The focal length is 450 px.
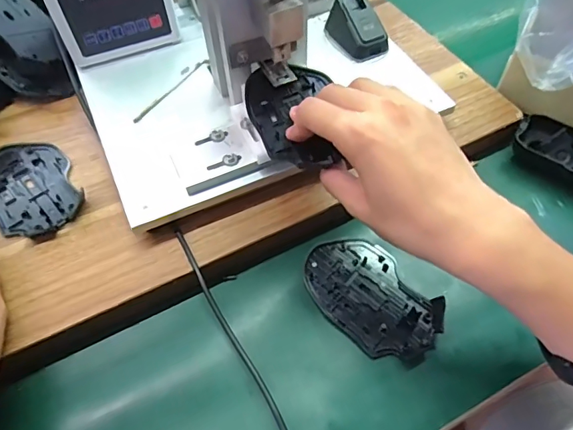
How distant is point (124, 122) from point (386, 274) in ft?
0.873

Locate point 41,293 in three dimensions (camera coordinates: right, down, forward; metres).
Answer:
(-0.184, 0.059, 0.341)

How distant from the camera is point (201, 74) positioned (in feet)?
1.446

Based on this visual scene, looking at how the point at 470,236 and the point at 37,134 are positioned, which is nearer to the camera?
the point at 470,236

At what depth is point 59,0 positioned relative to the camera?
0.400 meters

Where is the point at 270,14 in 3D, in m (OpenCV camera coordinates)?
(-0.010, -0.132, 0.301)

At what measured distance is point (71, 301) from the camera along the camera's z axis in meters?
0.334

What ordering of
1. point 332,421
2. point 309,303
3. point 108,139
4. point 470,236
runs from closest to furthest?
point 470,236, point 332,421, point 309,303, point 108,139

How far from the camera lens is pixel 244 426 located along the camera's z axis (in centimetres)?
31.1

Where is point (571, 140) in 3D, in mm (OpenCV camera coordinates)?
(272, -71, 427)

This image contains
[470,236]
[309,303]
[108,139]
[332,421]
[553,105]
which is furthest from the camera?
[553,105]

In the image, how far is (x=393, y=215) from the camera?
26.3 cm

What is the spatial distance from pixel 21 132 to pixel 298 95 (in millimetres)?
277

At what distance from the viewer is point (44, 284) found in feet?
1.136

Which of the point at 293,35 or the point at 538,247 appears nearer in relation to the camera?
the point at 538,247

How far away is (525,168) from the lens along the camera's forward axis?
16.65 inches

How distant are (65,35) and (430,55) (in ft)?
1.194

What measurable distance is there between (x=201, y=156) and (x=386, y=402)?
0.777 ft

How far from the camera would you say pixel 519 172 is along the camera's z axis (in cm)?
42.5

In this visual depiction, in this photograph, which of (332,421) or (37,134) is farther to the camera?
(37,134)

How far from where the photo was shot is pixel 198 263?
0.353 metres

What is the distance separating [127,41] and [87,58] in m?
0.044

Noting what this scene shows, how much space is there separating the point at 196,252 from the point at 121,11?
0.245m
